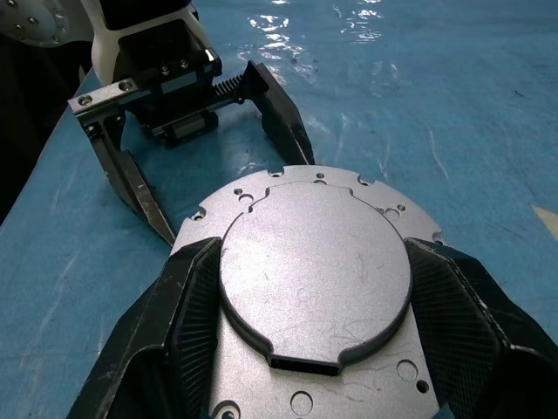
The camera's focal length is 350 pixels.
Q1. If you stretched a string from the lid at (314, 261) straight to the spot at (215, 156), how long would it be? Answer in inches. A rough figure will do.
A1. Best guess: 5 in.

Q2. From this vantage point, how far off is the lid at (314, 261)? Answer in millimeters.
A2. About 96 mm from the camera.

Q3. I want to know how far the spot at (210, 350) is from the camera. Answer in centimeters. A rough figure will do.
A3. I'd estimate 8 cm.

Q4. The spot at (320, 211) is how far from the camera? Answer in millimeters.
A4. Approximately 109 mm.

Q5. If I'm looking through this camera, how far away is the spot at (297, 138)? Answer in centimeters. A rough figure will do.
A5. Its depth is about 17 cm.

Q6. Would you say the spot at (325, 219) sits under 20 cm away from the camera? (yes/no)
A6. yes

